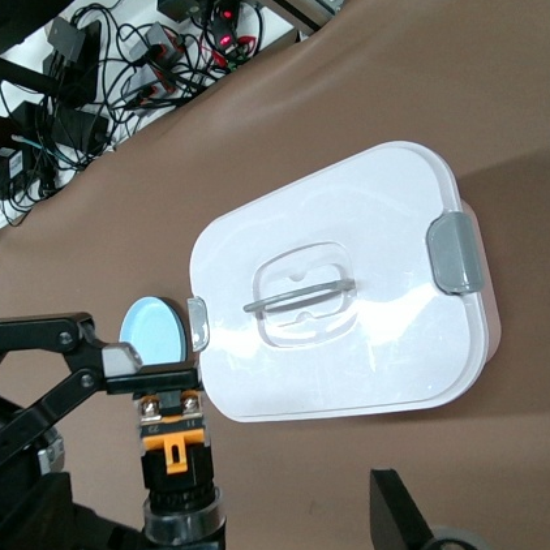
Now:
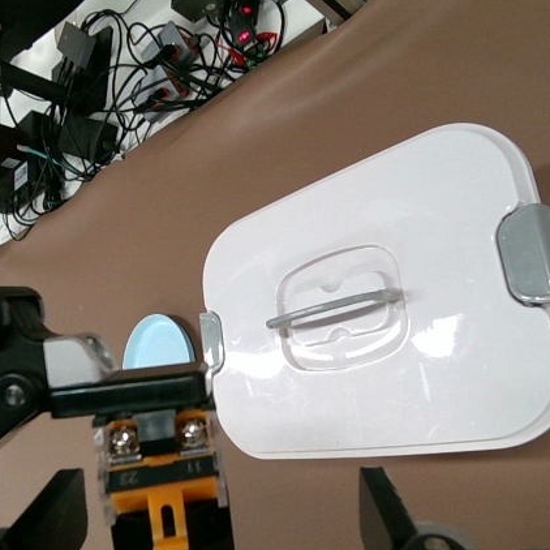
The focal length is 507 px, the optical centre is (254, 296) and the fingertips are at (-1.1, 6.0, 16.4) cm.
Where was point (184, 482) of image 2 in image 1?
[185, 432]
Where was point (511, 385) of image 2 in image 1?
[435, 357]
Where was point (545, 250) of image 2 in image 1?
[461, 250]
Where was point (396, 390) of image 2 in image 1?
[349, 363]
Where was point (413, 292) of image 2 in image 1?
[363, 282]
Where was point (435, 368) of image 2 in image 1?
[379, 344]
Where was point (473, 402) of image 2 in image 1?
[407, 371]
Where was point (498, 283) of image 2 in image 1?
[427, 276]
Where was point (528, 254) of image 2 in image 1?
[449, 253]
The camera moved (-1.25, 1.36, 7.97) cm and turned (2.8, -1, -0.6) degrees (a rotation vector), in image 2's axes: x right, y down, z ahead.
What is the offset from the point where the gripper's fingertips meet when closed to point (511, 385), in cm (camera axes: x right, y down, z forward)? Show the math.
Match in image 1: (435, 357)
Lens distortion: small
Without the rotation = (435, 357) rotated by (-2.8, 1, 0.6) degrees = (446, 385)
Shift in x = 446 − 511 = -65 px
Pixels from centre = 446 − 254 = 192 px
Depth = (focal length × move right − pixels from centre × move ahead) ÷ shift = (507 × (-1.25) − 192 × 7.97) ÷ (-65) = (-633.75 − 1530.24) ÷ (-65) = -2163.99 ÷ (-65) = 33.3 cm
Right of the camera ≈ 17.1 cm
Down from the camera ≈ 5.9 cm
Offset = (right, down, depth) − fingertips = (17.1, 5.9, 33.3) − (-1.1, 6.0, 16.4) = (18.2, -0.1, 16.9) cm
Is that point where the fingertips would close? no
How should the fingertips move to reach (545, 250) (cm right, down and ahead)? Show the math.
Match in image 1: (461, 250)
Lens distortion: small
Without the rotation = (461, 250) rotated by (-2.8, 1, 0.6) degrees = (471, 277)
Shift in x = 471 − 545 = -74 px
Pixels from centre = 471 − 254 = 217 px
Depth = (focal length × move right − pixels from centre × move ahead) ÷ shift = (507 × (-1.25) − 217 × 7.97) ÷ (-74) = (-633.75 − 1729.49) ÷ (-74) = -2363.24 ÷ (-74) = 31.9 cm
Right of the camera ≈ 18.5 cm
Down from the camera ≈ -2.9 cm
Offset = (right, down, depth) − fingertips = (18.5, -2.9, 31.9) − (-1.1, 6.0, 16.4) = (19.6, -8.9, 15.5) cm
Is that point where the fingertips would close? no
